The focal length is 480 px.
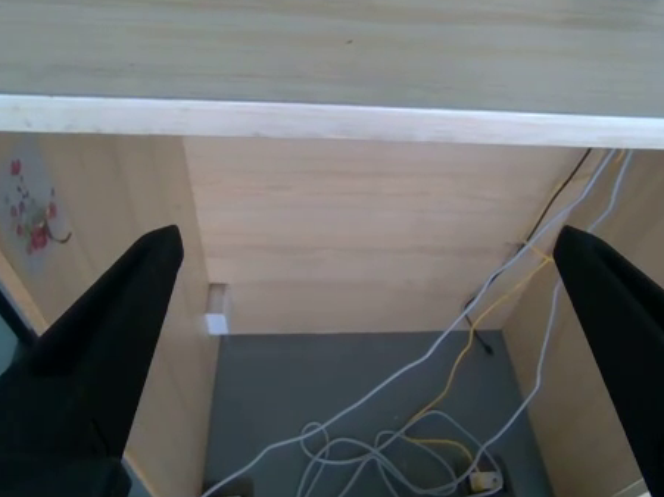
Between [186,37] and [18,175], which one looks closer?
[186,37]

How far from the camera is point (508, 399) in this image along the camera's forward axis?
1.176m

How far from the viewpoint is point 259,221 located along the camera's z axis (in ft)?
3.130

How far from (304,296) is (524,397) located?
1.913ft

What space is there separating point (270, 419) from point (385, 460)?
268mm

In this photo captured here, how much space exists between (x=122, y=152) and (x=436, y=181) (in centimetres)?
56.4

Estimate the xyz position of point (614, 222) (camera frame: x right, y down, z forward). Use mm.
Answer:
(504, -45, 873)

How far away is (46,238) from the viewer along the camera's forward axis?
0.355m

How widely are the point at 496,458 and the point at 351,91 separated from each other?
3.569 ft

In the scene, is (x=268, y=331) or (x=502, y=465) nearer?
(x=502, y=465)

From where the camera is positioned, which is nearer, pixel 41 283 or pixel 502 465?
pixel 41 283

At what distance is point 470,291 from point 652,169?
48.1 cm

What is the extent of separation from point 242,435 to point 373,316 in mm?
406

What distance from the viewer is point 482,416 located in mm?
1143

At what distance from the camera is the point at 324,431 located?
1099 millimetres

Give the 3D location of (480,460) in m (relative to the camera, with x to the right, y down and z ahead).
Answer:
(0.331, 0.471, 1.079)

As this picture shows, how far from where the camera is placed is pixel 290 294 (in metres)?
1.126

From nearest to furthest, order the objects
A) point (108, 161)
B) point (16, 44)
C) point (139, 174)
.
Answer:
point (16, 44) < point (108, 161) < point (139, 174)

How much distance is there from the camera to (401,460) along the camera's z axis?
3.506 ft

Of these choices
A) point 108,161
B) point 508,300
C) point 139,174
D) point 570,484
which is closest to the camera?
point 108,161

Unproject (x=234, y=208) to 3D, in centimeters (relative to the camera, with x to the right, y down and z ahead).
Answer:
(-17.6, -7.4, 92.3)

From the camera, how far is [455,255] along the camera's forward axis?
3.500ft

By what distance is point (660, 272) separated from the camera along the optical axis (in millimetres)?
775
